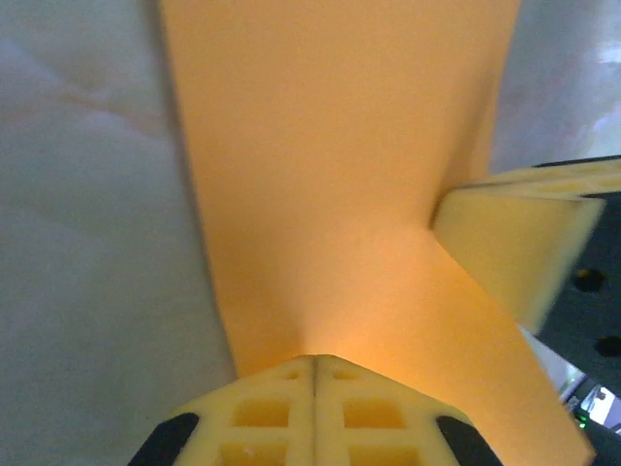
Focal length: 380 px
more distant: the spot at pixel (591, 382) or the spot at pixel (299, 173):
The spot at pixel (591, 382).
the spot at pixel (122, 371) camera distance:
6.9 cm.
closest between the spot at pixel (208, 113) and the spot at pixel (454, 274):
The spot at pixel (208, 113).
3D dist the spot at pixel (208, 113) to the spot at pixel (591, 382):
46.6 cm.
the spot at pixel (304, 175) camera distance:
8.1 cm.
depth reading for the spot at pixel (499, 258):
9.8 cm.
